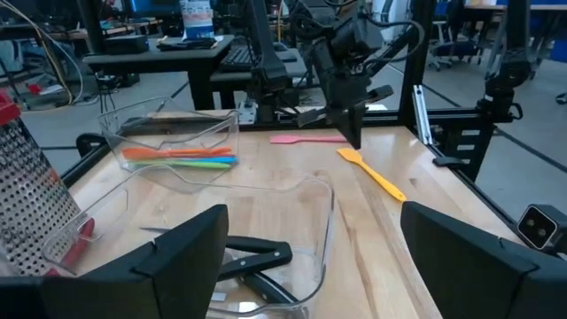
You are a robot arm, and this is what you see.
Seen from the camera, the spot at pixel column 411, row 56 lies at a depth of 0.653 meters.
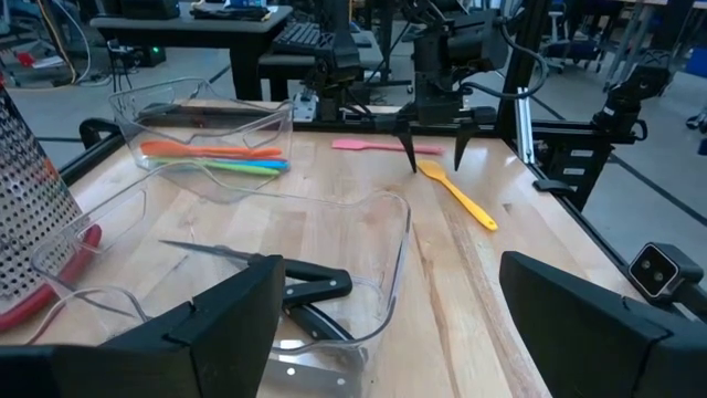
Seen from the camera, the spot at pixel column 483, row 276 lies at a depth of 0.388 meters.
